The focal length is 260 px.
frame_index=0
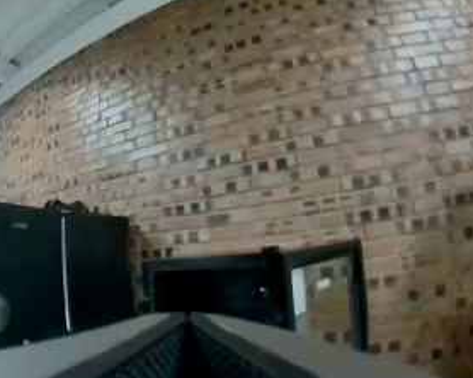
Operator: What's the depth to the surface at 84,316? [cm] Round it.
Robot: 78
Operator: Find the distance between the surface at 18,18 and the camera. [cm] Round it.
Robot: 139
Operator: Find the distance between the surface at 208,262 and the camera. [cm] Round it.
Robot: 62
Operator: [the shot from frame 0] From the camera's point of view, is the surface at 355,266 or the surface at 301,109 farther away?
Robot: surface at 301,109
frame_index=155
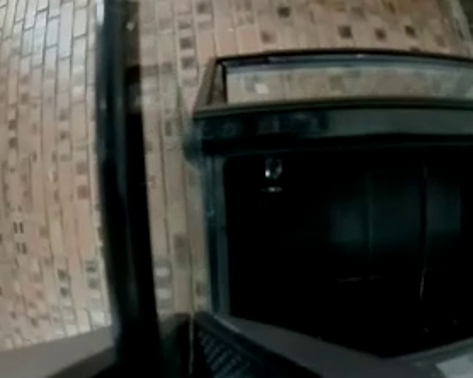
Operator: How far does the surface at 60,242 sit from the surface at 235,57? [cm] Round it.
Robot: 76
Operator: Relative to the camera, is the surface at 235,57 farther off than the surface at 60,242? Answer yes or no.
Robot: No
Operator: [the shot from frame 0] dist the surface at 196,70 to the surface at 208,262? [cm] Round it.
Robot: 93
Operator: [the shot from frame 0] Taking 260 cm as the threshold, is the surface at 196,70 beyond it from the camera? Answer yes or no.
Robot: No
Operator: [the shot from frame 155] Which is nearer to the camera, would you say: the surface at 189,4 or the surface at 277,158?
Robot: surface at 277,158
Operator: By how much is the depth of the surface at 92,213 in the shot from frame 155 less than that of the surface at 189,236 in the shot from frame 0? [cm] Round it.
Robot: 34
